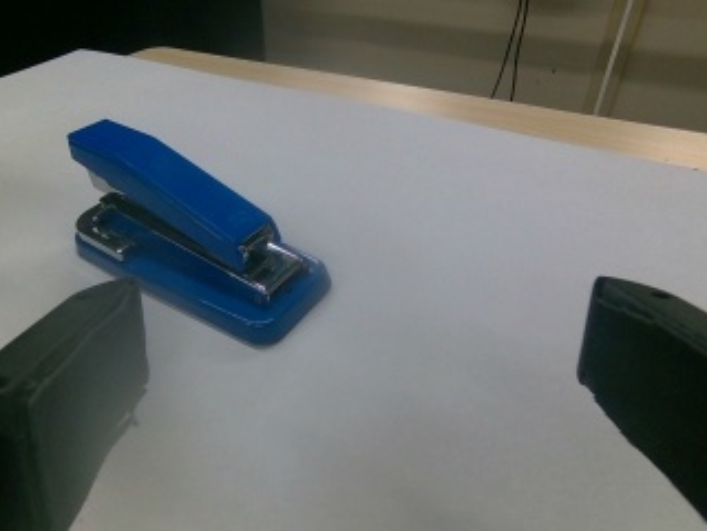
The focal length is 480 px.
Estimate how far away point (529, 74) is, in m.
1.286
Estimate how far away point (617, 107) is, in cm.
124.1
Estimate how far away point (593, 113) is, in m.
1.277
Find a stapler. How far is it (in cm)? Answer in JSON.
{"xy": [175, 233], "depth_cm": 21.3}
